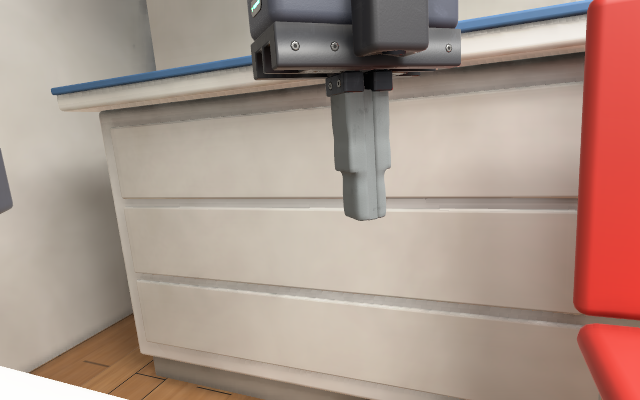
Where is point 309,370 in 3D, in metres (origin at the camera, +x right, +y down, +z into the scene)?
(-0.028, 0.457, 1.031)

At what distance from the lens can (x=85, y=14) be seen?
1581mm

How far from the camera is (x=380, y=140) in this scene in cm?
22.1

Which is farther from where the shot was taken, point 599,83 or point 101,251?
point 101,251

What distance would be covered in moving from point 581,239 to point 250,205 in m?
0.720

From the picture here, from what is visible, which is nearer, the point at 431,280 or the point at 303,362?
the point at 431,280

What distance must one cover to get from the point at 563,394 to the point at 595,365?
41.7cm

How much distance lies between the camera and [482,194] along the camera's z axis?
0.783 metres

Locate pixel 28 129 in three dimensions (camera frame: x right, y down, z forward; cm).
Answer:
(-104.4, -25.3, 137.9)

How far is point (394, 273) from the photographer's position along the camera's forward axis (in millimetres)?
887

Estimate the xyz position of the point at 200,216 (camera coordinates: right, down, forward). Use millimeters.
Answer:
(-330, 46, 1064)

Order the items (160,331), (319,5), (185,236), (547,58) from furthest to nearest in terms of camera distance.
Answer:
(160,331) → (185,236) → (547,58) → (319,5)

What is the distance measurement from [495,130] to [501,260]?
26.6cm

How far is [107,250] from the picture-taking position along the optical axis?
1.675 meters

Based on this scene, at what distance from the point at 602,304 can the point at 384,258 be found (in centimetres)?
42.6

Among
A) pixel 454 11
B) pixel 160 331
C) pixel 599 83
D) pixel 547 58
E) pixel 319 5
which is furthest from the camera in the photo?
pixel 160 331

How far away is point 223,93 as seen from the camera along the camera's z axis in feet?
3.069

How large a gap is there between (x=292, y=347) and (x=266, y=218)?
359mm

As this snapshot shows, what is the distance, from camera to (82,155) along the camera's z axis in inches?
61.75

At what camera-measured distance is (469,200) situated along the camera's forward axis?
803 mm

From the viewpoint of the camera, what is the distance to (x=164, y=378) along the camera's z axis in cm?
128.5

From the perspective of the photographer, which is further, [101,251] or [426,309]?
[101,251]

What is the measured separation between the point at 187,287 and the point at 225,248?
199 millimetres
